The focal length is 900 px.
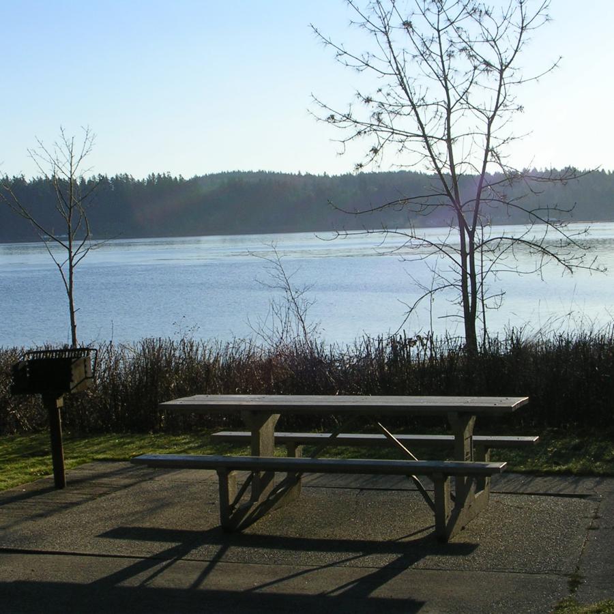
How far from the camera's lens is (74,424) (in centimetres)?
991

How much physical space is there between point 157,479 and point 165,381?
346 centimetres

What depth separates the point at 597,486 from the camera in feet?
19.9

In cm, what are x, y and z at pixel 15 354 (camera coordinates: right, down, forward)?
(-370, 60, 1147)

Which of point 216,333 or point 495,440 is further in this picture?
point 216,333

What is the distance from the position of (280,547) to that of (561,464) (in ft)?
8.99

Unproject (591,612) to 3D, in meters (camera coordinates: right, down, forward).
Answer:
(1.20, 1.29, 3.82)

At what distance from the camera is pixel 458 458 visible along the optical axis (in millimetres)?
5160

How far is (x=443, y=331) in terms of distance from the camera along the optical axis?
65.4 feet

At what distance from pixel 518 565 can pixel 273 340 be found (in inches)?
366

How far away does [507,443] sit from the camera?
18.7 ft

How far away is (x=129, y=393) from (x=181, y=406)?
4588mm

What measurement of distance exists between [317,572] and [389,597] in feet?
1.72

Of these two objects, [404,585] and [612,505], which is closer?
[404,585]

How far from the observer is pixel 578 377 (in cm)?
869

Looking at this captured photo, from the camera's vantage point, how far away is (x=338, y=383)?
9.85 m

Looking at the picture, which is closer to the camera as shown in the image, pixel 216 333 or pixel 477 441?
pixel 477 441

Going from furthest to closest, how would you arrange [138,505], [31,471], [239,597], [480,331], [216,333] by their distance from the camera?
[216,333], [480,331], [31,471], [138,505], [239,597]

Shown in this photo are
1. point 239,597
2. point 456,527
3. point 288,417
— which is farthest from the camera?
point 288,417

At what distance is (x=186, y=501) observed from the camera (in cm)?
607

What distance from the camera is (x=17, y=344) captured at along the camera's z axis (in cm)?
2178

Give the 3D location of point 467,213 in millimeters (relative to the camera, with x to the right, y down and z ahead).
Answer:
(2186, -1276, 12289)

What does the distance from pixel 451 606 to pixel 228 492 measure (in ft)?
5.71
